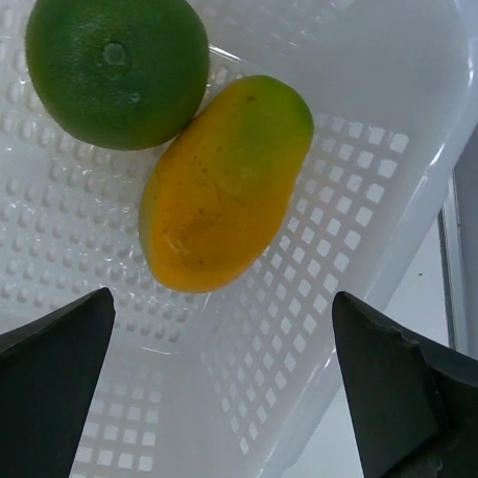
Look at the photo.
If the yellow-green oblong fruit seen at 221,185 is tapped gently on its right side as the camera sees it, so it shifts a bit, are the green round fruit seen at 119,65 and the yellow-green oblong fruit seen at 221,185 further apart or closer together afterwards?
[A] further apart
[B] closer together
[B]
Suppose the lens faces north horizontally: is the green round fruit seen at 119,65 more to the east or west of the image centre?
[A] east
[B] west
[B]
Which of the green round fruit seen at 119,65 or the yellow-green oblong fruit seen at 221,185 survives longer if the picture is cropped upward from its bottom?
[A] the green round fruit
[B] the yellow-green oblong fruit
[A]
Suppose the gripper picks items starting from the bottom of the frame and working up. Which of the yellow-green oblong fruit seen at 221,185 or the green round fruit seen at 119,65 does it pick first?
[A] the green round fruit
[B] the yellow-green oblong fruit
[B]
